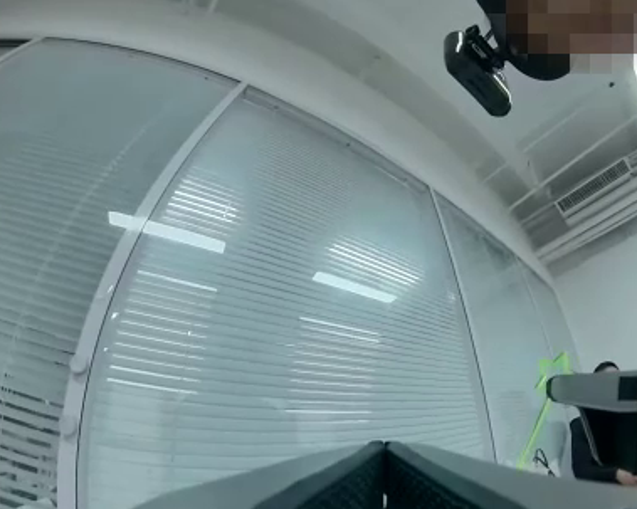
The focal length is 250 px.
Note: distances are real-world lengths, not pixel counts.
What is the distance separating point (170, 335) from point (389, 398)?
1.666 feet

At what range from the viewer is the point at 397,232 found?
0.979m

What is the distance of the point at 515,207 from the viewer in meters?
2.431

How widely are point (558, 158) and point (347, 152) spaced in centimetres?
257.1

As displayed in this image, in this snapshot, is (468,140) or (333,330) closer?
(333,330)

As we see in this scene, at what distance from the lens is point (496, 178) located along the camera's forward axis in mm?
2331

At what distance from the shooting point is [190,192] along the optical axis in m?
0.645

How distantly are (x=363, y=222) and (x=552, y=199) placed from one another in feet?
9.555

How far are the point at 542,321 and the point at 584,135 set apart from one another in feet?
6.935

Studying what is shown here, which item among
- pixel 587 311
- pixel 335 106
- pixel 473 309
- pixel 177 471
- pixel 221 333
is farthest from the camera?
pixel 587 311

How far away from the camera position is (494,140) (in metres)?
1.990

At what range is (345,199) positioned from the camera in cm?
93.9

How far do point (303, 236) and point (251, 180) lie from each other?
227 mm

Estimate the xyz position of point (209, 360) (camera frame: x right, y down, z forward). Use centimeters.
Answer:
(-21.2, 18.7, 44.6)

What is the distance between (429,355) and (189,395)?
64.9cm

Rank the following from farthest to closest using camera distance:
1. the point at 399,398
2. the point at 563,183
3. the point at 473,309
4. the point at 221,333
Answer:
the point at 563,183 → the point at 473,309 → the point at 399,398 → the point at 221,333

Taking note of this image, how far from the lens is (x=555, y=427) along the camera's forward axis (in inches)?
29.54

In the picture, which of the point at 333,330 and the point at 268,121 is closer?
the point at 333,330

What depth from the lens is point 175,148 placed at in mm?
693

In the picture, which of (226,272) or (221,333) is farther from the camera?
(226,272)

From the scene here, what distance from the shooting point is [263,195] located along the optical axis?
2.481 ft

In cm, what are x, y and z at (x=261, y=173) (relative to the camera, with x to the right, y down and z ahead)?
(-17.7, -24.8, 80.6)

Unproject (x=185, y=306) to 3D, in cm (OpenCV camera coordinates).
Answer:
(-26.4, 9.2, 48.6)
